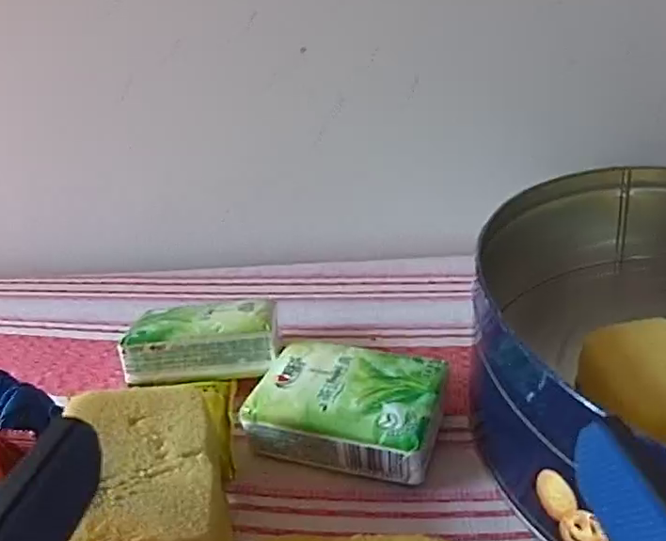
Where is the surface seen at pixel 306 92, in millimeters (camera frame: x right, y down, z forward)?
(-16, -105, 330)

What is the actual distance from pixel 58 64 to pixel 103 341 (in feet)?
0.598

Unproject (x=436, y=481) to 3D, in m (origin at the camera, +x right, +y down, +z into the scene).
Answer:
(0.038, 0.079, 0.203)

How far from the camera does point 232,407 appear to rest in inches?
9.43

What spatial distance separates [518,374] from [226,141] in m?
0.243

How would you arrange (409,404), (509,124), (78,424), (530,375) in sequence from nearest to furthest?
(78,424), (530,375), (409,404), (509,124)

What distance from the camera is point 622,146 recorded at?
330 mm

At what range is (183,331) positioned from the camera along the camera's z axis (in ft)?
0.802

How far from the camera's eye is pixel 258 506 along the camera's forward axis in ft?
0.653

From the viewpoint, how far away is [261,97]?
0.333 metres

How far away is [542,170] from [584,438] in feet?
0.884

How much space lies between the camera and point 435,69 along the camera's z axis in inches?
12.55

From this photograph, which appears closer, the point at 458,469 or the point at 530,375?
the point at 530,375

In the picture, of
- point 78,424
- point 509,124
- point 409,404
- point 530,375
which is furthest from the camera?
point 509,124

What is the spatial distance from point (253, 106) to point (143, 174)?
0.287 ft

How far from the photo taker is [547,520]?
0.546ft

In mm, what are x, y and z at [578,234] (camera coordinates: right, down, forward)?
(140, -20, 309)

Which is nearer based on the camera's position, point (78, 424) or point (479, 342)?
point (78, 424)

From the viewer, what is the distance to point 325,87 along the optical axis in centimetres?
32.8

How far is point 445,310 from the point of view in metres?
0.308

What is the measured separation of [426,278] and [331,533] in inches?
7.31

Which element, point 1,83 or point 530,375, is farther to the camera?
point 1,83

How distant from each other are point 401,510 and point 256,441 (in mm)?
62
